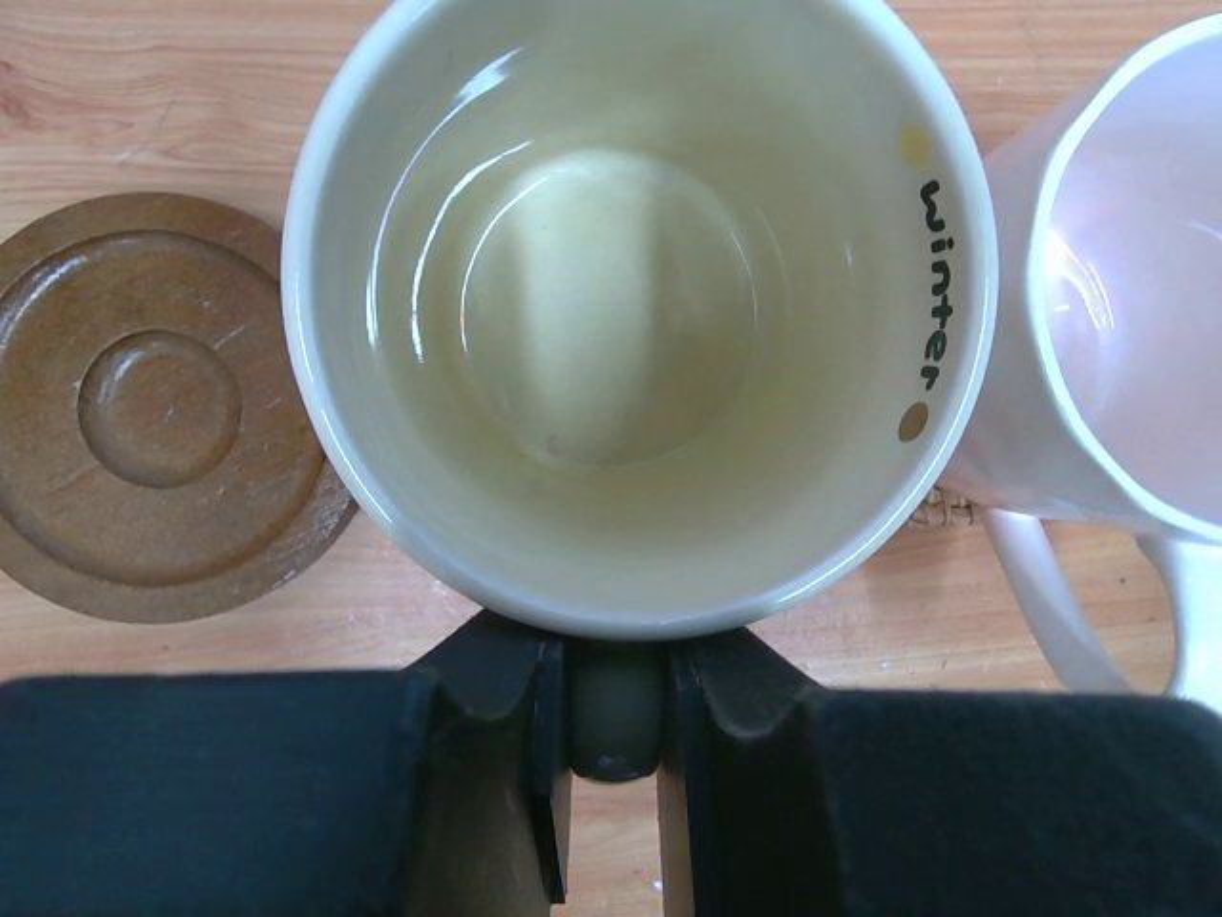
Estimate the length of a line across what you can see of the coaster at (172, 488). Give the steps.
Actual size ≈ 10.8 cm
Edge pixels: (177, 195), (177, 619)
Size in the image = 619 − 195 = 424 px
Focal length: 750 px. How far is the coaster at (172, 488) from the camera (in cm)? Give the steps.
Depth = focal length × actual size / size in the image = 750 × 10.8 / 424 = 19.1 cm
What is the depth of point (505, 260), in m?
0.136
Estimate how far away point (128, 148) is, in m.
0.197
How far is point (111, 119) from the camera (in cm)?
19.6
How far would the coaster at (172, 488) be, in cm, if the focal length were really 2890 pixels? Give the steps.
Depth = focal length × actual size / size in the image = 2890 × 10.8 / 424 = 73.6 cm
